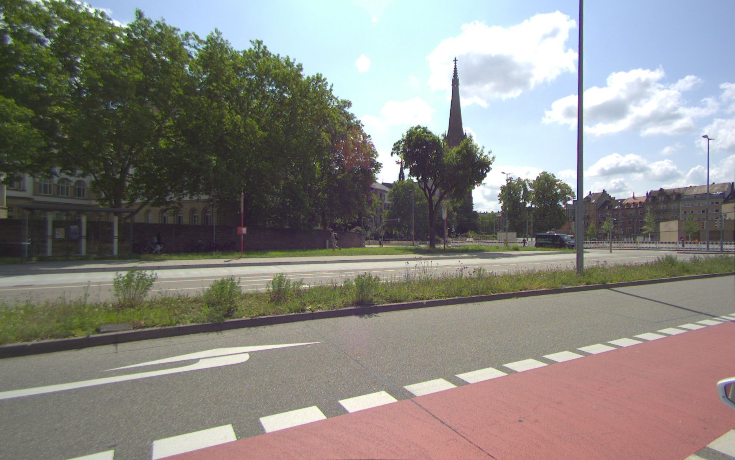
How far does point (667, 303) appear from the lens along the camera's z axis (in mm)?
8229

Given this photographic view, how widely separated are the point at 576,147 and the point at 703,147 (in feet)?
145

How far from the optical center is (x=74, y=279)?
12.8 metres

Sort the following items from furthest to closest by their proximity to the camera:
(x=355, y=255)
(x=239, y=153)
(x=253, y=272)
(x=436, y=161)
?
(x=436, y=161) → (x=239, y=153) → (x=355, y=255) → (x=253, y=272)

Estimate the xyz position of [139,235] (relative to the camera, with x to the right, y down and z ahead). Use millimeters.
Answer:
(-17511, 216, 28607)

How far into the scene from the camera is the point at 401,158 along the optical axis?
36522 millimetres

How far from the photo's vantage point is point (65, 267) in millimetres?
15271

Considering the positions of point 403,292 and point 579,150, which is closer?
point 403,292

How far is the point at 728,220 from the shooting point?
60467mm

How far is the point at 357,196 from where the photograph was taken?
4470cm

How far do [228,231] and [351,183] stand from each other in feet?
53.3

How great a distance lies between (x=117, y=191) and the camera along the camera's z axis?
28.7 metres

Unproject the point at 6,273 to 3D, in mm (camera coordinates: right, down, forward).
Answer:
(-13460, 1461, 13958)

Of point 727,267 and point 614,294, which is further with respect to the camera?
point 727,267

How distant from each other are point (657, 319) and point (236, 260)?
16.8m

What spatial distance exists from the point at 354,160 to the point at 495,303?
3998 centimetres

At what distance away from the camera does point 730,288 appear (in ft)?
34.3

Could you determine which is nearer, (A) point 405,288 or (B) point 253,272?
(A) point 405,288

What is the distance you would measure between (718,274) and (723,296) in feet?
20.3

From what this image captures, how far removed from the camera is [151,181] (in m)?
27.1

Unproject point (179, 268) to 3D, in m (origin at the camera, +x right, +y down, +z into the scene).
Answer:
(-8.24, 1.50, 16.26)

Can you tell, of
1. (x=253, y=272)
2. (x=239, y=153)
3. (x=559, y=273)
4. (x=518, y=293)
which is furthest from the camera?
(x=239, y=153)

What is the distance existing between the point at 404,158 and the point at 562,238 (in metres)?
26.6
